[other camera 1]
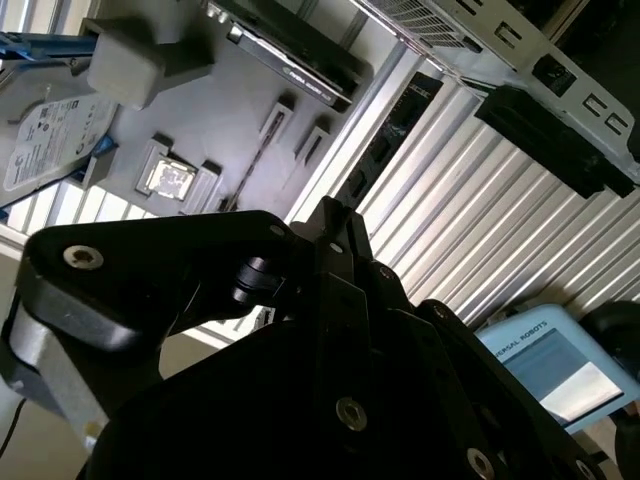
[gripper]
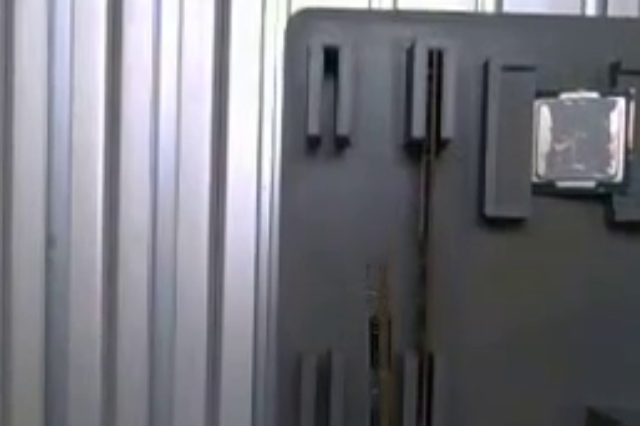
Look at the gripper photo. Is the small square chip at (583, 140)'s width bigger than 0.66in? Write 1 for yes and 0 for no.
1
